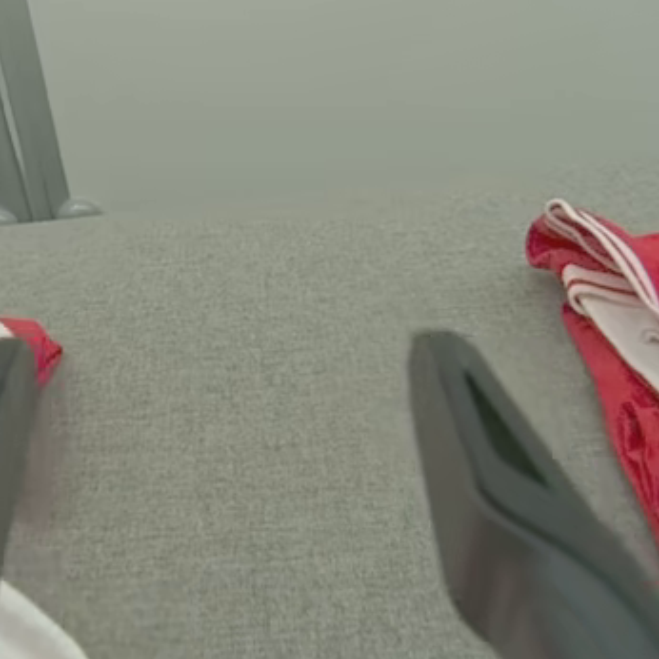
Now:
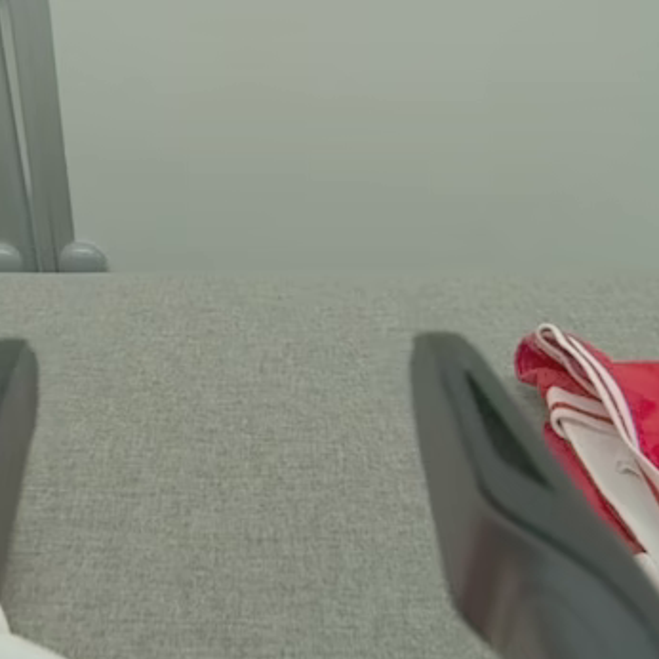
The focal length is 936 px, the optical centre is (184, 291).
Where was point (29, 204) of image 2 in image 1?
[21, 169]
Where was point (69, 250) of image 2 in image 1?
[65, 208]
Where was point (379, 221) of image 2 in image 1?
[377, 145]
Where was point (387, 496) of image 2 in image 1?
[405, 391]
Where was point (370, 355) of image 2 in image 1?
[377, 260]
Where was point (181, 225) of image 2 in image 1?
[176, 170]
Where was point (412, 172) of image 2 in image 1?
[405, 90]
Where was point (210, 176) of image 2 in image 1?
[200, 116]
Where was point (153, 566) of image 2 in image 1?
[170, 483]
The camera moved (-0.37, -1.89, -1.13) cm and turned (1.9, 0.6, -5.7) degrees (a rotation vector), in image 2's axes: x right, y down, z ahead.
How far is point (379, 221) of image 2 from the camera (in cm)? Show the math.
Same point in image 1: (377, 145)
Lens distortion: small
Without the rotation = (377, 145) rotated by (-1.9, -0.6, 5.7) degrees = (378, 196)
Shift in y = 196 - 221 = -25 px
Pixels from centre = 196 - 291 = -95 px
Depth = (focal length * move down - pixels from centre * move ahead) / shift = (936 * (-1.89) - (-95) * (-1.13)) / (-25) = (-1769.04 - 107.35) / (-25) = -1876.39 / (-25) = 75.1 cm
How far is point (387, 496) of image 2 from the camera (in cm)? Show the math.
Same point in image 1: (405, 391)
Lens distortion: small
Without the rotation = (405, 391) rotated by (-1.9, -0.6, 5.7) degrees = (383, 443)
Shift in y = 443 - 496 = -53 px
Pixels from centre = 443 - 291 = 152 px
Depth = (focal length * move down - pixels from centre * move ahead) / shift = (936 * (-1.89) - 152 * (-1.13)) / (-53) = (-1769.04 - (-171.76)) / (-53) = -1597.28 / (-53) = 30.1 cm
